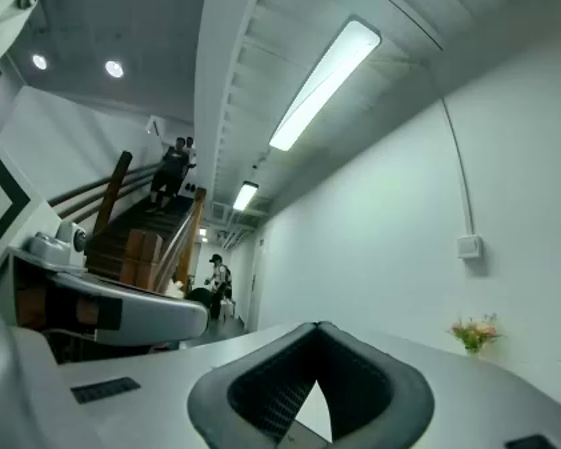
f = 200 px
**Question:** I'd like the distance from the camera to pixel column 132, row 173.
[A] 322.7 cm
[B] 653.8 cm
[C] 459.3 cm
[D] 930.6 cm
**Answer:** A

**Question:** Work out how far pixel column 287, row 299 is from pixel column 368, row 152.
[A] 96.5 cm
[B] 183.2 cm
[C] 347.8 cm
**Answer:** B

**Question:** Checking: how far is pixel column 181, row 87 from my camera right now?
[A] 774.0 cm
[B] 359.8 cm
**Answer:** B

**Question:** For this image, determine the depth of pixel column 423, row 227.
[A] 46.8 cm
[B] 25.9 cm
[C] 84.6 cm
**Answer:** C

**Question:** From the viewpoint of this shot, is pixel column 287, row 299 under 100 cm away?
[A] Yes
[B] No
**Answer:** B

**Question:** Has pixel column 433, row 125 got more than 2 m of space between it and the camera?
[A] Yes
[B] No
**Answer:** B

